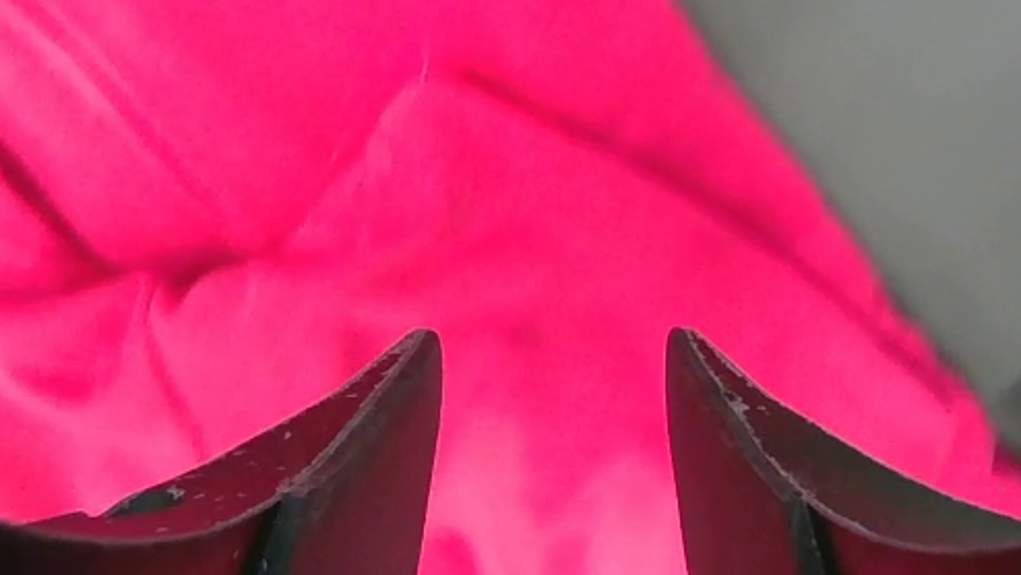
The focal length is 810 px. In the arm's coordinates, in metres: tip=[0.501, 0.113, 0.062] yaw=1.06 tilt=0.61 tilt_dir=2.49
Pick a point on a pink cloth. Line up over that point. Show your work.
Pink cloth: pixel (298, 73)
Where the gripper would land: (538, 281)
Error right in the image ≈ -0.049 m
Error up in the image ≈ 0.047 m
Image right, in the arm's axes = (cos(yaw), sin(yaw)) = (cos(1.06), sin(1.06)) = (0.489, 0.872)
Image up, in the arm's axes = (-sin(yaw), cos(yaw)) = (-0.872, 0.489)
Move = error right × image right + error up × image up = -0.049 × (0.489, 0.872) + 0.047 × (-0.872, 0.489) = (-0.065, -0.020) m
New position = tip + move = (0.501, 0.113) + (-0.065, -0.020) = (0.436, 0.093) m
Length of the move = √((-0.065)² + (-0.020)²) = 0.068 m
Lined up before the move (within 0.02 m)? 0.068 ≥ 0.02, so no
